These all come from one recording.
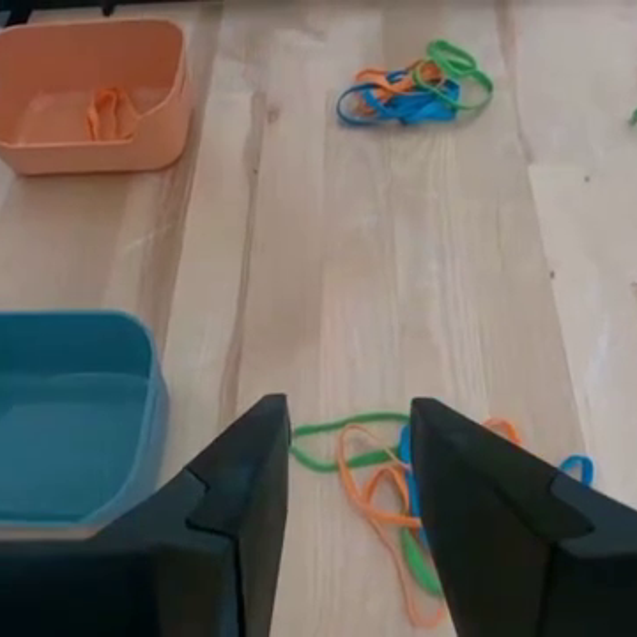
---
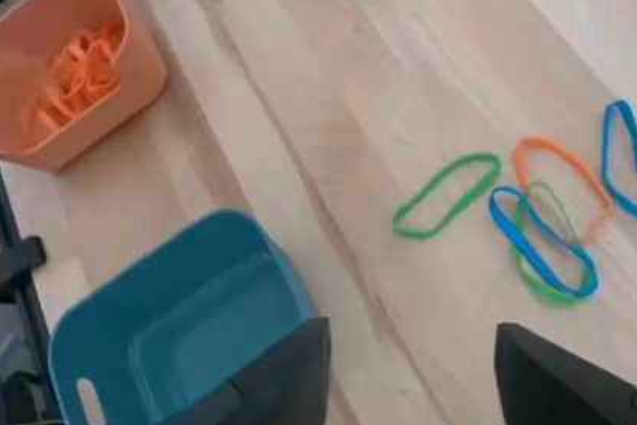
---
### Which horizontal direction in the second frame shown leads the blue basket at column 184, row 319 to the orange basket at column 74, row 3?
left

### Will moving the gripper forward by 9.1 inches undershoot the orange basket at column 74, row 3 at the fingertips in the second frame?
yes

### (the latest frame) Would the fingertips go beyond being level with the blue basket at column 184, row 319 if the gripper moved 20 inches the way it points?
yes

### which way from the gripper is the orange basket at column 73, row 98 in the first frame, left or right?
left

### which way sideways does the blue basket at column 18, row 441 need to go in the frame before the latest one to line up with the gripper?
right

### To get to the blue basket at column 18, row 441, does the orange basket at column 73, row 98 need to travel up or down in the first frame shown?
down

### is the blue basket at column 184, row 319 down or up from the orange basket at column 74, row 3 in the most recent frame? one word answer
down

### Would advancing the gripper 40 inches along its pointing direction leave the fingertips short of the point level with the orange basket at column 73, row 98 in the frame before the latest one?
no

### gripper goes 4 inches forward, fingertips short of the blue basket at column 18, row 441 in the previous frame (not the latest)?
yes

